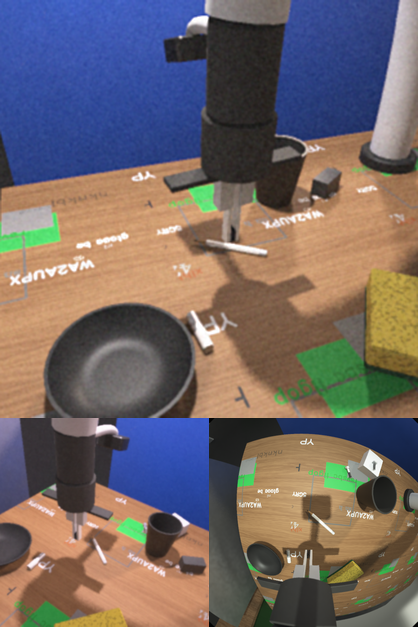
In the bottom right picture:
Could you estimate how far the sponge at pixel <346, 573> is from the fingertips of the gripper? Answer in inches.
6.1 in from the fingertips.

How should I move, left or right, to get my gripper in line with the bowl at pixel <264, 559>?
Left.

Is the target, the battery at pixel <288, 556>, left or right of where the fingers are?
left

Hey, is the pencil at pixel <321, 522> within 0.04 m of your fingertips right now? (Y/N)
N

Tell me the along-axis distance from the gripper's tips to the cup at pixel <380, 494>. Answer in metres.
About 0.031 m.

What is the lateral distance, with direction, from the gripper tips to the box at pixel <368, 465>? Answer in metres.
My estimate is 0.138 m right.

